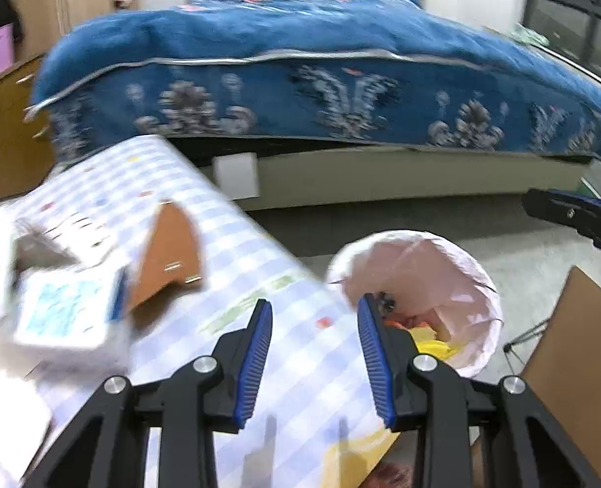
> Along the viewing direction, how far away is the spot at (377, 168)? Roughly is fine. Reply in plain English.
Looking through the camera, the spot at (377, 168) is about 68 cm away.
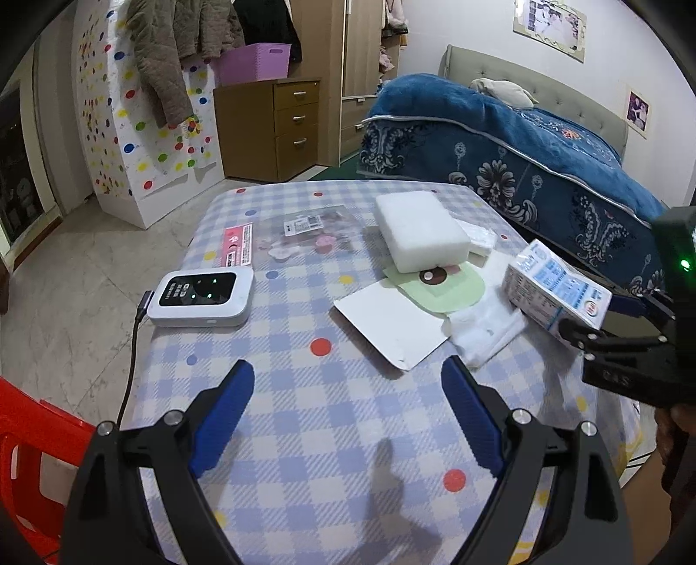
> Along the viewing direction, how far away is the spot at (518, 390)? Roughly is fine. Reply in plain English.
Looking through the camera, the spot at (518, 390) is about 17 cm away.
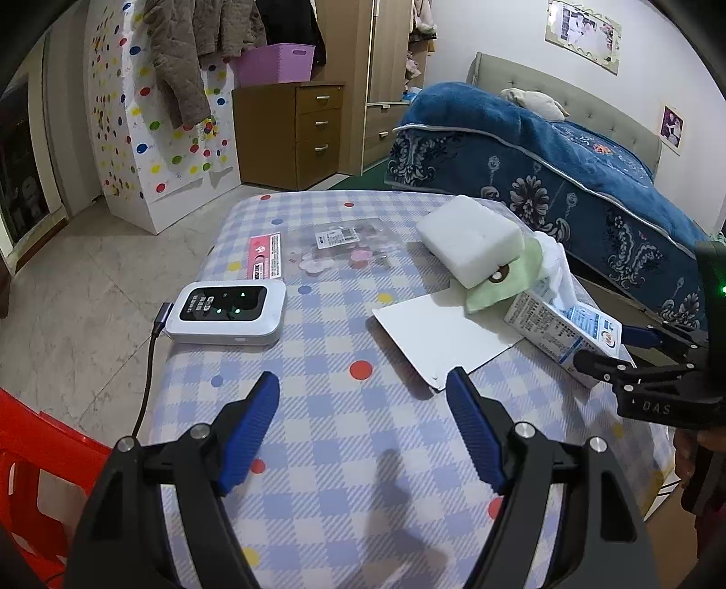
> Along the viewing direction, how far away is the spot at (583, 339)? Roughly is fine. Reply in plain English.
Looking through the camera, the spot at (583, 339) is about 17 cm away.
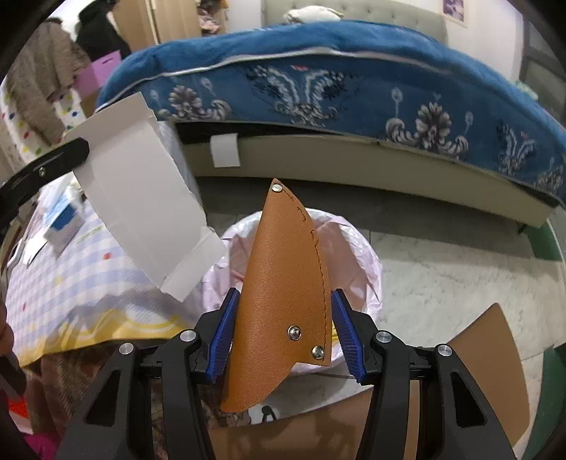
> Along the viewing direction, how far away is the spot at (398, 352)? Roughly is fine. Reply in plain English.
Looking through the camera, the spot at (398, 352) is about 6 cm away.
